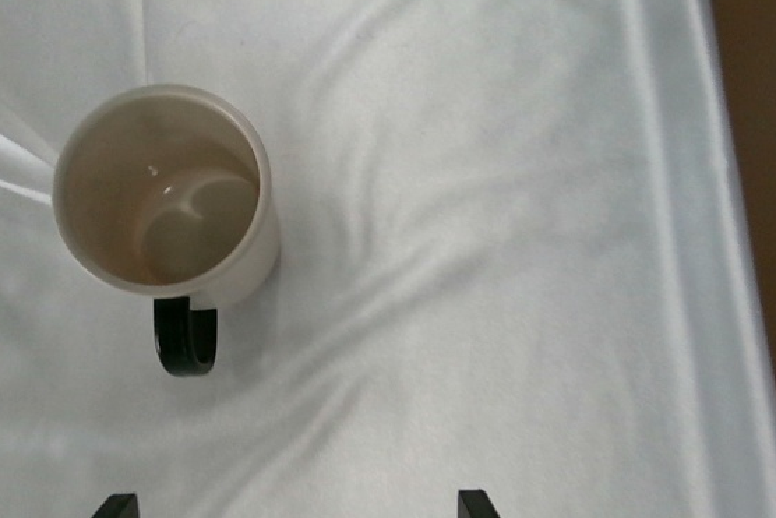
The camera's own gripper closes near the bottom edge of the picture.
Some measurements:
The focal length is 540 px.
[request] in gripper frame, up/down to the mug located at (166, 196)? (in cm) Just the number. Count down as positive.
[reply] -10.3
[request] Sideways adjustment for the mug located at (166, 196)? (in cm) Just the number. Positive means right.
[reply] -8.4
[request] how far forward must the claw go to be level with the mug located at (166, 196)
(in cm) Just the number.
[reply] 15.7
